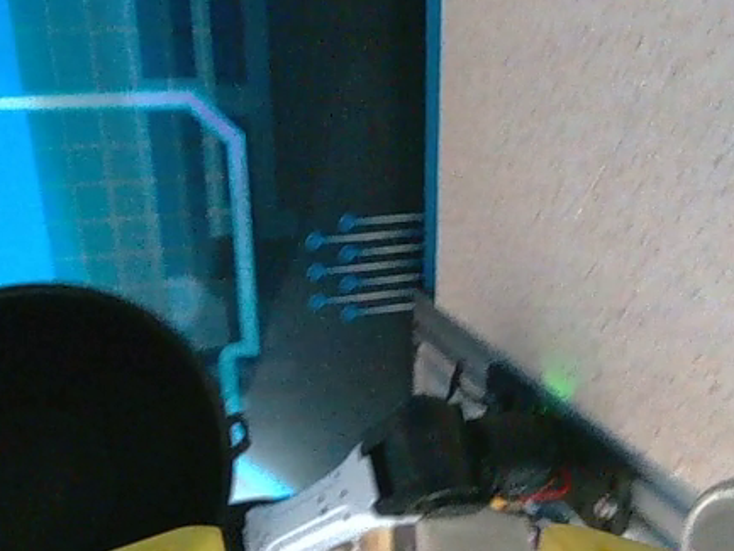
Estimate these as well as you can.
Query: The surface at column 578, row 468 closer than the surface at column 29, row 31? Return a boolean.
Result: True
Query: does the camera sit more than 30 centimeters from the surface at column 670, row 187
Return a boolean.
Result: True
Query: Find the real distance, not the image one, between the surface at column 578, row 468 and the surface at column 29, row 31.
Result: 61.9 centimeters
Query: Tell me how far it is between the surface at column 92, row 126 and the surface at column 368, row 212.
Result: 30.4 centimeters
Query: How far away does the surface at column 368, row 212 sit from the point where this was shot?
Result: 77.3 centimeters
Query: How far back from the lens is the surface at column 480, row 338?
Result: 65.2 centimeters
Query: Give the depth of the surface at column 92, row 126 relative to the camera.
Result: 66.3 centimeters
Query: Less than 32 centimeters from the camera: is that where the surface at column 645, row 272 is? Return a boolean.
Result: False
